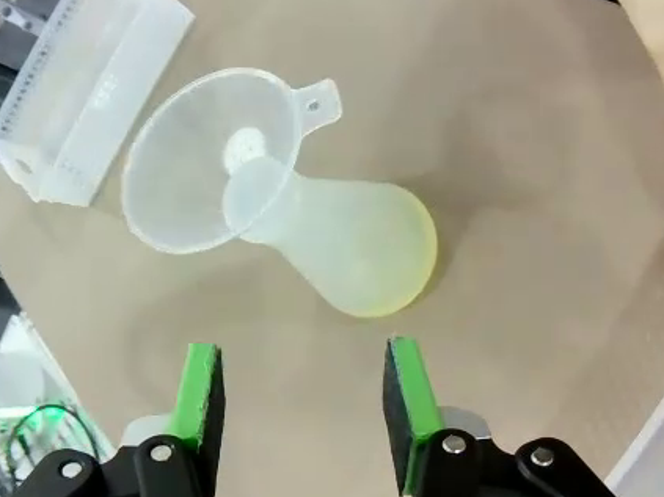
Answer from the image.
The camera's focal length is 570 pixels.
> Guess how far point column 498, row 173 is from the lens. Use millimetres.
~418 millimetres
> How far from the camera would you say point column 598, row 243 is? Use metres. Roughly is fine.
~0.37 metres
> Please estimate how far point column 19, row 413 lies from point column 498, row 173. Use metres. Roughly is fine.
~0.77 metres
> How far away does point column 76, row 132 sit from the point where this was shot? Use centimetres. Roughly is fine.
~58 centimetres
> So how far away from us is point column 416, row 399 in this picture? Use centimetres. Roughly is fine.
~13 centimetres
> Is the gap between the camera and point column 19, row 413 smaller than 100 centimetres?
yes
